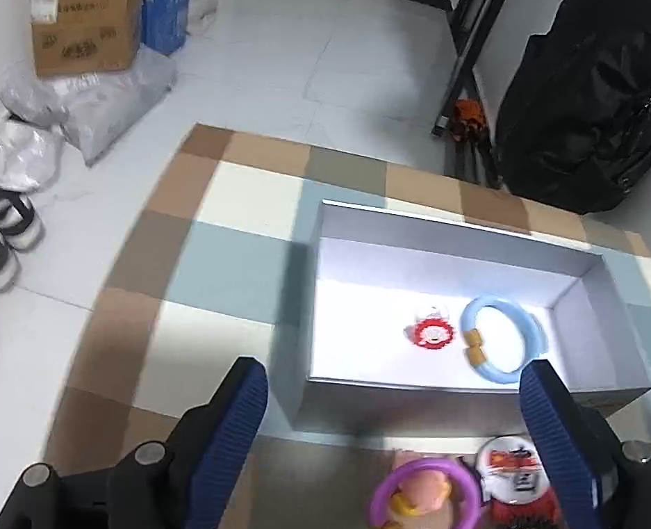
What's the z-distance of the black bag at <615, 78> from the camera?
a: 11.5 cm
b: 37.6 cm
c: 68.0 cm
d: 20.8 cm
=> b: 37.6 cm
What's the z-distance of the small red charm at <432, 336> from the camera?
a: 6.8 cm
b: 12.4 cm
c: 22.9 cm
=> c: 22.9 cm
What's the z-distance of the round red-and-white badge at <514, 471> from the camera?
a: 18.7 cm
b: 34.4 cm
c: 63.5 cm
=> a: 18.7 cm
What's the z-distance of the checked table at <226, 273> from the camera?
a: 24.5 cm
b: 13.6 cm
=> a: 24.5 cm
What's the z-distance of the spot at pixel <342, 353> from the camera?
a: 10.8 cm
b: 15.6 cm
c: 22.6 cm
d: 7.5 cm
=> c: 22.6 cm
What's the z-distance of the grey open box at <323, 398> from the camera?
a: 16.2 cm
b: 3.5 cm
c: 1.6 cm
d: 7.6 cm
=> a: 16.2 cm
